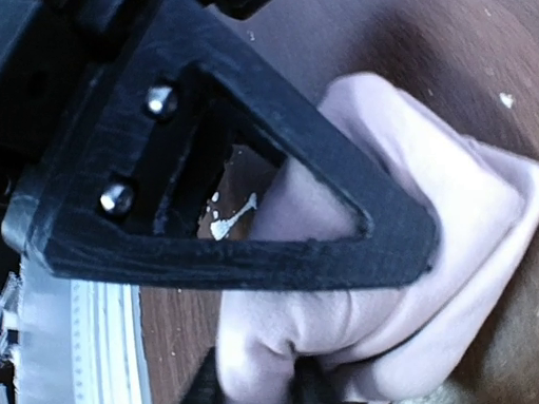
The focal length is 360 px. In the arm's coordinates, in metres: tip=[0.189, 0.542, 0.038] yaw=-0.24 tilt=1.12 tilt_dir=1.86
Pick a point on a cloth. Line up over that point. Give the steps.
Cloth: pixel (388, 346)
Where the gripper would land: (308, 359)
Gap right in the image: about 0.040 m
Gap up in the image: about 0.002 m
Image right, in the arm's axes = (cos(yaw), sin(yaw)) = (cos(-0.24), sin(-0.24)) = (0.971, -0.238)
Image up, in the arm's axes = (-sin(yaw), cos(yaw)) = (0.238, 0.971)
Move = gap right * image right + gap up * image up = 0.040 * (0.971, -0.238) + 0.002 * (0.238, 0.971) = (0.039, -0.008) m
Goal = tip + move = (0.189, 0.542) + (0.039, -0.008) = (0.228, 0.534) m
Length of the move = sqrt(0.039^2 + (-0.008)^2) = 0.040 m
Lined up to begin with (within 0.02 m)? 0.040 >= 0.02, so no
